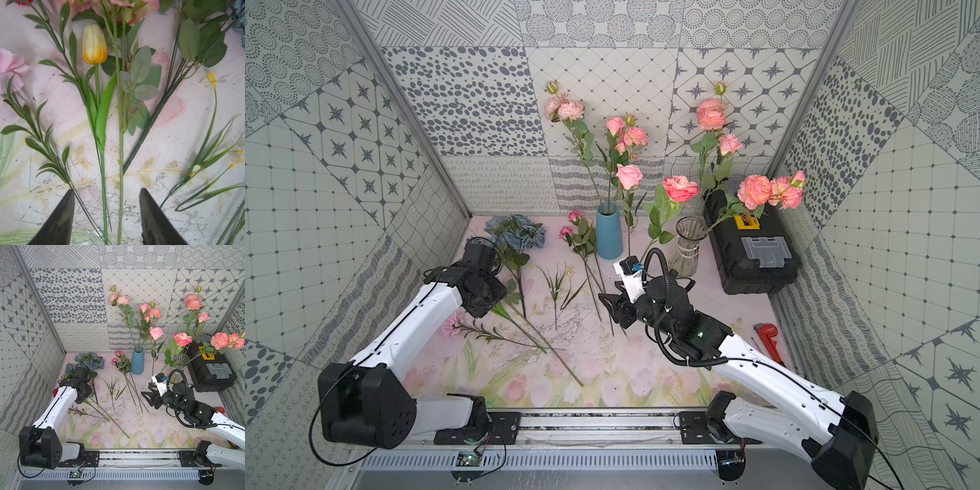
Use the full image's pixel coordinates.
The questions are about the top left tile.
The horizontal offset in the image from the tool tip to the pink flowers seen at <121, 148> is 2.1 cm right.
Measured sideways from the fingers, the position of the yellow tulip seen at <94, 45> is 1.5 cm left.
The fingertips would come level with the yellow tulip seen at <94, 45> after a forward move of 12.3 cm.
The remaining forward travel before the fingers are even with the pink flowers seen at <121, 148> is 9.9 cm.
